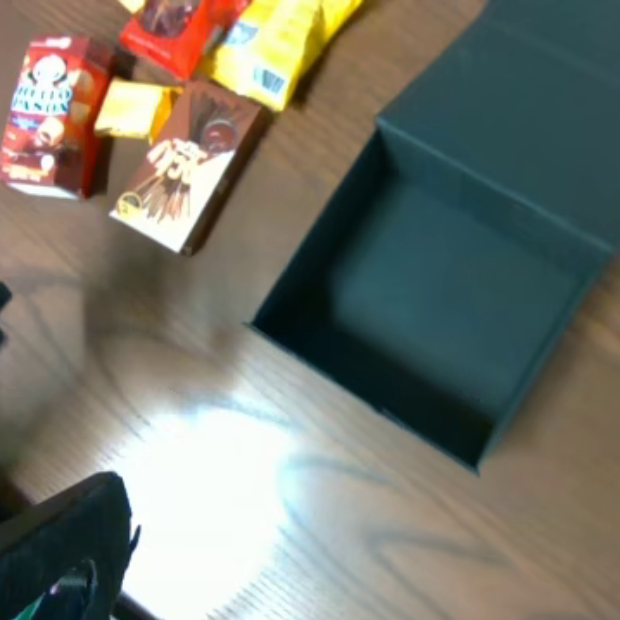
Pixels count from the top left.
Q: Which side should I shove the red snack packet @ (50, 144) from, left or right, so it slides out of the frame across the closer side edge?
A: Right.
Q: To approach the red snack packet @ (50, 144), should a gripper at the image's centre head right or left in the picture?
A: Left.
